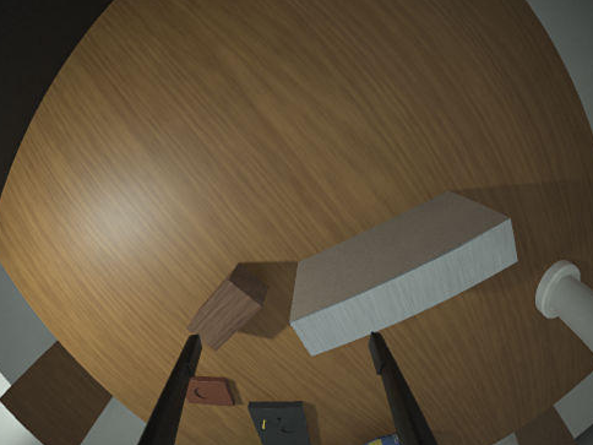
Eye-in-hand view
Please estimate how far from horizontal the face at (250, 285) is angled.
about 90 degrees
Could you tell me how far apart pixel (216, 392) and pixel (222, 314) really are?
about 18.6 cm
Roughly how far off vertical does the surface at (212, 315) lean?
about 90 degrees
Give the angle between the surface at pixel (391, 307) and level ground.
about 0 degrees
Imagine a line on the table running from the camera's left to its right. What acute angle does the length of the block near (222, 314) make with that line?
about 49 degrees
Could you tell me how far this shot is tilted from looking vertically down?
about 16 degrees
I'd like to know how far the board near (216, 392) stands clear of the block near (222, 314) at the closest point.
about 9.5 cm
